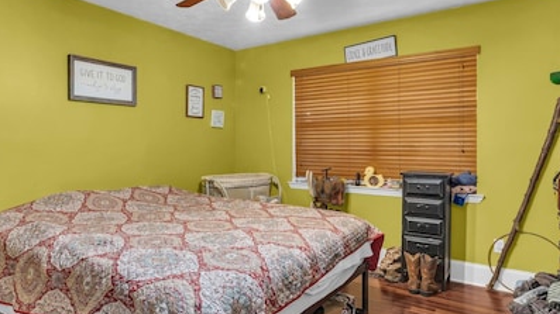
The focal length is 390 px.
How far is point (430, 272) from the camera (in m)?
3.264
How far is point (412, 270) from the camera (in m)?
3.336
